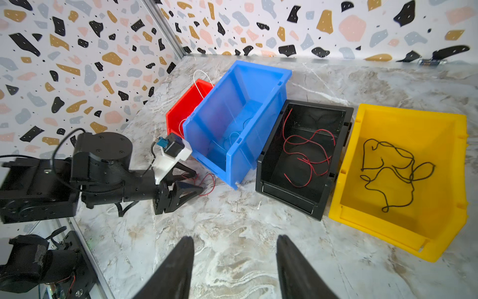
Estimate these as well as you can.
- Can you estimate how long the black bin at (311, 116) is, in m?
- 0.183 metres
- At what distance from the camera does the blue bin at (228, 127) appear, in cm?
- 46.0 centimetres
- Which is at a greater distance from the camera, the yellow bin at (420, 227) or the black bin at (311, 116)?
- the black bin
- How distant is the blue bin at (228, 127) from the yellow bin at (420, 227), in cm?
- 39.3 centimetres
